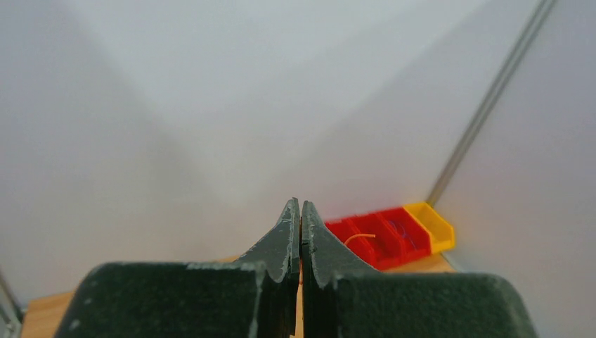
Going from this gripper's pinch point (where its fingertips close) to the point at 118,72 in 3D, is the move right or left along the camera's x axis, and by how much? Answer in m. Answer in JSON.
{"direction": "left", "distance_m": 0.286}

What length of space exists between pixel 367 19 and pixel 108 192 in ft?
1.98

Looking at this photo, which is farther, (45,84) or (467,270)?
(467,270)

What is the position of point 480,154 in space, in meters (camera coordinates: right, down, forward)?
(0.559, -0.055, 0.954)

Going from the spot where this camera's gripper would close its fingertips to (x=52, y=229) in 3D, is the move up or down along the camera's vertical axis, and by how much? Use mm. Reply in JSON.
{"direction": "down", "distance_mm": 91}

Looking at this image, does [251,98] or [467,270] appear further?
[467,270]

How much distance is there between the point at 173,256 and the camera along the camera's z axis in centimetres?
75.2

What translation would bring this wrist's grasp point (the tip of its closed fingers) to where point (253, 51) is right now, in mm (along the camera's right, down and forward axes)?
(-87, -231, 387)

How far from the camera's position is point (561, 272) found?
0.79 m

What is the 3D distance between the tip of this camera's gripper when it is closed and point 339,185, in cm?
72.4

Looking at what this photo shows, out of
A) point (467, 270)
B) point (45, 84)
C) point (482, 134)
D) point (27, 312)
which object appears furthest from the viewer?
point (467, 270)

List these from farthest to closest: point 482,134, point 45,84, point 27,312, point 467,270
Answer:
1. point 467,270
2. point 482,134
3. point 27,312
4. point 45,84

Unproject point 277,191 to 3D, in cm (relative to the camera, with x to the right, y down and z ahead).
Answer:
(-6.7, 5.1, 77.6)

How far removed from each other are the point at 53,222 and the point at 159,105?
30.9 cm

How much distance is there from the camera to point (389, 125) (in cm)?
80.5

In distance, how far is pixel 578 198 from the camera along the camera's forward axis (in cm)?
74.6

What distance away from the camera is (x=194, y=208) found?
27.22 inches

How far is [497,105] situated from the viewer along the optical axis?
2.930 feet

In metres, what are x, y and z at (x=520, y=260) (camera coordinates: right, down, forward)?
(0.631, 0.256, 0.874)

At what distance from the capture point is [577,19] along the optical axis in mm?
715

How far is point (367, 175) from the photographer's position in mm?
895

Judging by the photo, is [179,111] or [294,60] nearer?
[179,111]

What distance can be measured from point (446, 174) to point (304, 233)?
107.2 centimetres

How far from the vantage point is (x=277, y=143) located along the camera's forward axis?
686mm

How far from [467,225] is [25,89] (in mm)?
1149

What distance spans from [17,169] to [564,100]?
115.9 centimetres

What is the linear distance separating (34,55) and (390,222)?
0.97m
